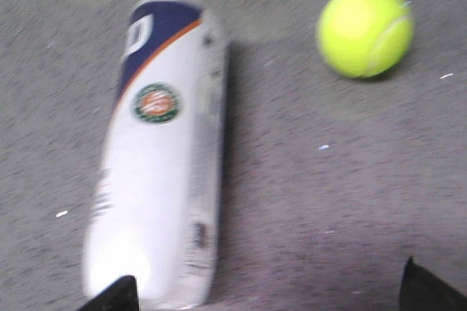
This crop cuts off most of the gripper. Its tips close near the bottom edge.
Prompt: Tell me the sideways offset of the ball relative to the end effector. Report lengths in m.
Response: right: 0.067

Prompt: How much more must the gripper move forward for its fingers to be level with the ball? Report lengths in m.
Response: 0.212

